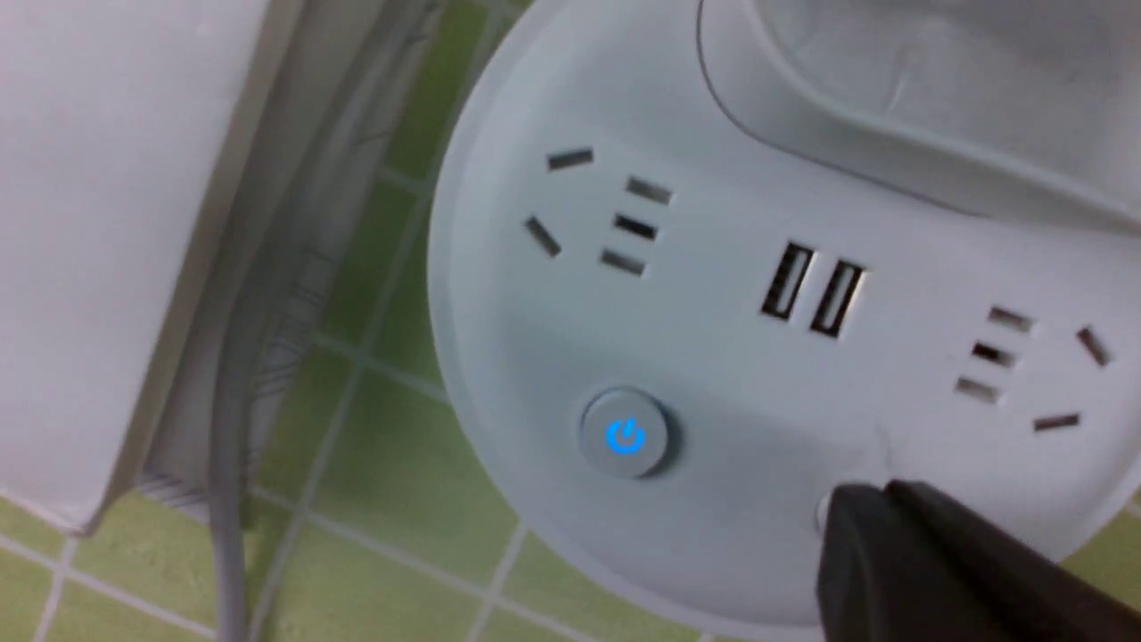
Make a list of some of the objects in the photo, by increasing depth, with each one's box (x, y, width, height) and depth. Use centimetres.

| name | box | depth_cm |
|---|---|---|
| white power strip | [429, 0, 712, 642] | 13.8 |
| gray cable | [208, 0, 233, 642] | 16.7 |

